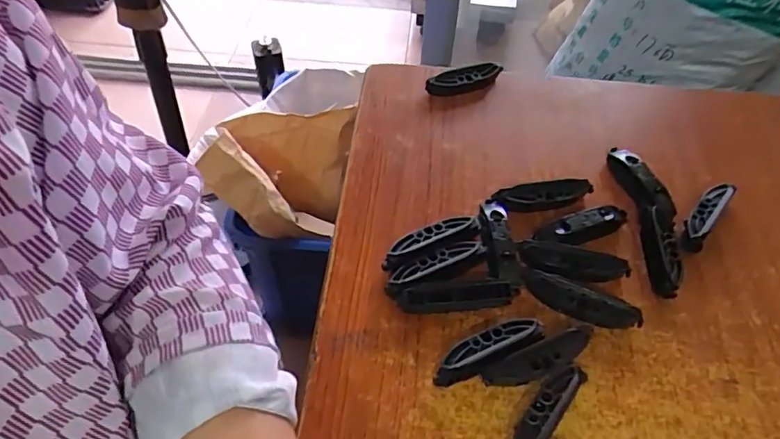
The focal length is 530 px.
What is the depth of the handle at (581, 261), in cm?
38.8
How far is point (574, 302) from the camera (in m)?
0.355
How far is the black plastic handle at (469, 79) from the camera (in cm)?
51.7
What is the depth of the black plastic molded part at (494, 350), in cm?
34.6
